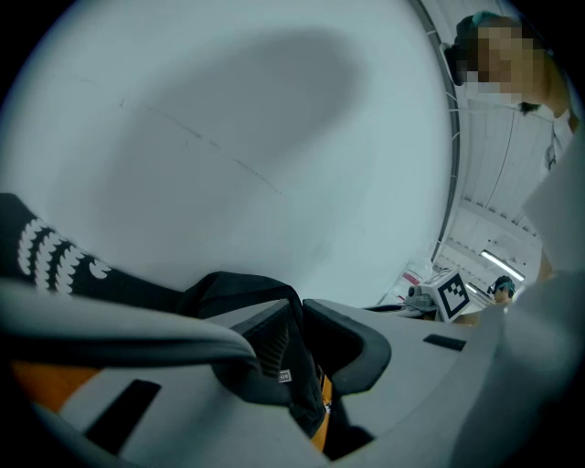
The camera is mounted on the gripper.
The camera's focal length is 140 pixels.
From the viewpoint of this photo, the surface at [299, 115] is 20.2cm away.
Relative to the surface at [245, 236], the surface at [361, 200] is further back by 12.3cm.
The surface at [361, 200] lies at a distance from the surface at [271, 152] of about 29.4cm.
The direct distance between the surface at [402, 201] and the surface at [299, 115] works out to 59.5cm.
